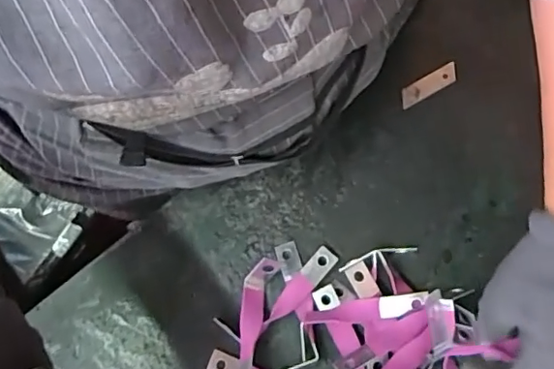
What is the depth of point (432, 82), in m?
0.519
